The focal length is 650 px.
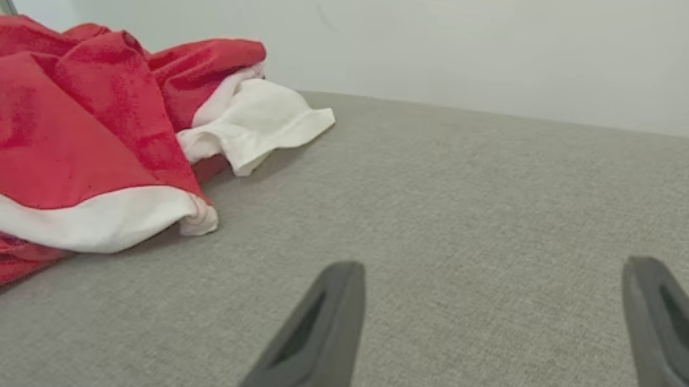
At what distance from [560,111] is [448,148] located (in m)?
0.249

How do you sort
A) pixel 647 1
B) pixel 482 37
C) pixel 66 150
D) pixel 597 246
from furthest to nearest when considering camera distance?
pixel 482 37 > pixel 647 1 > pixel 66 150 > pixel 597 246

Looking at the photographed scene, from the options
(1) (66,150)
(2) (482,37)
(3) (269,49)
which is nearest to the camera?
(1) (66,150)

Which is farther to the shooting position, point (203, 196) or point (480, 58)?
point (480, 58)

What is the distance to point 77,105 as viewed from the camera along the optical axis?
1.247 ft

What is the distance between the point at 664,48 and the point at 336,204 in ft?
1.083

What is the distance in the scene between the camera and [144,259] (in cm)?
34.9

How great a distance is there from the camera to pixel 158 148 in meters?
0.392

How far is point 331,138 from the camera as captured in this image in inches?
17.76

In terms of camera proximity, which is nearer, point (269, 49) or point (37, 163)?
point (37, 163)

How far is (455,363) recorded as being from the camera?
0.709 ft

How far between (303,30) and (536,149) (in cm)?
48.8

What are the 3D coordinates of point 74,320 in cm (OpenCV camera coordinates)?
(-11.7, 5.8, 31.9)

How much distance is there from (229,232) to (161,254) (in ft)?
0.110

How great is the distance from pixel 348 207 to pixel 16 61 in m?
0.195

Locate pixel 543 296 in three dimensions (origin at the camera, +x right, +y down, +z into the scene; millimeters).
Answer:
(75, 39, 234)

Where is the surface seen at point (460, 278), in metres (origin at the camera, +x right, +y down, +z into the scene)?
(0.047, 0.035, 0.259)

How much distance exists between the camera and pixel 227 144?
1.301 ft

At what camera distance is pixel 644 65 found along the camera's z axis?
20.36 inches

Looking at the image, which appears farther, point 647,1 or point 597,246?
point 647,1

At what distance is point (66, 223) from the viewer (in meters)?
0.358

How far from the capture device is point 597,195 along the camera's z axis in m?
0.296

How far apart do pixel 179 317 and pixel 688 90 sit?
1.413 ft
